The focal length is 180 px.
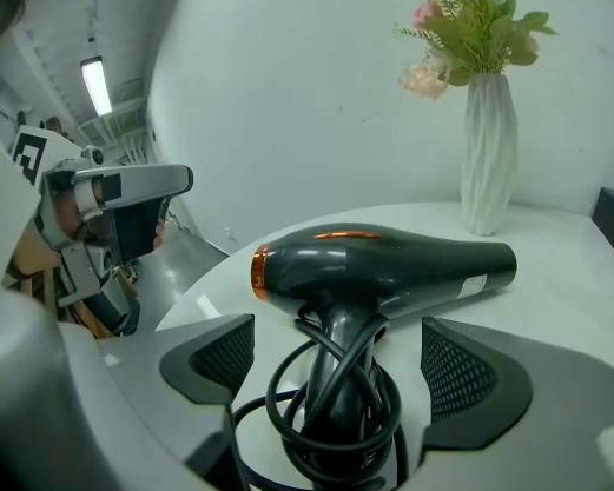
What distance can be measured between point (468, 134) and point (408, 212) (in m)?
0.174

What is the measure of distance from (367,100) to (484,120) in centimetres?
26.5

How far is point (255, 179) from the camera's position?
767mm

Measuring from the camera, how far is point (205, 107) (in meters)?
0.740

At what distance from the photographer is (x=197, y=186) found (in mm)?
1537

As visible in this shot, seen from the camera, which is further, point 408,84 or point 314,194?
point 314,194

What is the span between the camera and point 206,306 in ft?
0.845

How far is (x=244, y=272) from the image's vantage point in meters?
0.299

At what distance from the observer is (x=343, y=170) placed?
1.439 feet

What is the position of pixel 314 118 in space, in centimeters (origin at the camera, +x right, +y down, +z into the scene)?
(0.9, -33.6, 40.6)

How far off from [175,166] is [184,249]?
300.8 cm

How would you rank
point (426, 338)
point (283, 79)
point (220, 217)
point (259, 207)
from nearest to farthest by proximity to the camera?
point (426, 338) < point (283, 79) < point (259, 207) < point (220, 217)

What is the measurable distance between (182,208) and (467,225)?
3018 millimetres

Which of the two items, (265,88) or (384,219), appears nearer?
(384,219)

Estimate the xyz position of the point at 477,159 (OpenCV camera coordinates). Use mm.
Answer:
(199, -101, 137)

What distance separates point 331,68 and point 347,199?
0.339 m

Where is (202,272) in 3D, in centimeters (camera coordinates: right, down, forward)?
(-126.7, 33.4, 204.0)

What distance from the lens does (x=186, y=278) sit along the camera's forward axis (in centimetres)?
206.7

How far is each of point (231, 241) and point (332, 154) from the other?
1411 millimetres

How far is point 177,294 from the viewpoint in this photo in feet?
6.317

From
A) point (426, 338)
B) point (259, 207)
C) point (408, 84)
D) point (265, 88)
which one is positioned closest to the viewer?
point (426, 338)

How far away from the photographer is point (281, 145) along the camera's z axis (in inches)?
21.28
